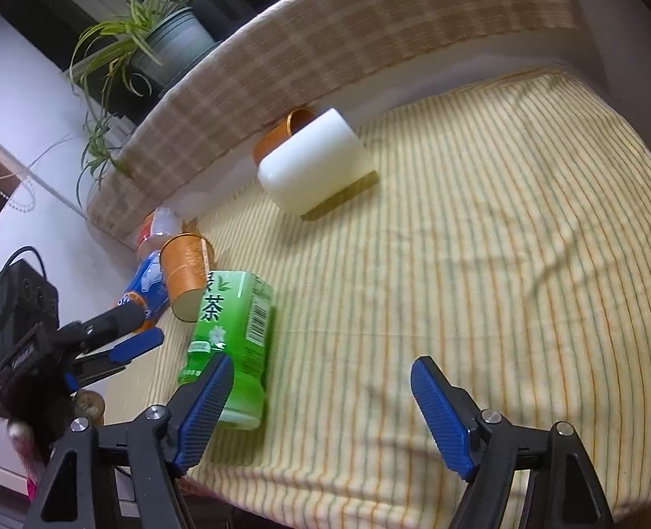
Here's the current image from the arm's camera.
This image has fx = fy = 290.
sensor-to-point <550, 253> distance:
13.6 centimeters
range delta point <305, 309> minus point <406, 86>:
-5.7 centimeters
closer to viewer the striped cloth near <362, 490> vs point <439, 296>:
the striped cloth near <362, 490>
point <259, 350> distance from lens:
19.9 centimeters
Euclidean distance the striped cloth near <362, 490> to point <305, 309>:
14.2 centimeters
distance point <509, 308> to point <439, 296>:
4.6 centimeters
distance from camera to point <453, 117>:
24.6 centimeters
